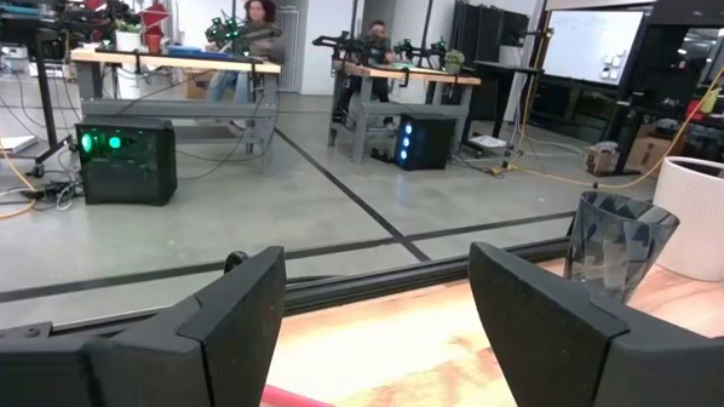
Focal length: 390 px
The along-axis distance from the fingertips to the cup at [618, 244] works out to 26.0 cm.
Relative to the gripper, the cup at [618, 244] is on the right.
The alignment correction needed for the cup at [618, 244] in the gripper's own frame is 27.3 cm right and 12.9 cm down.
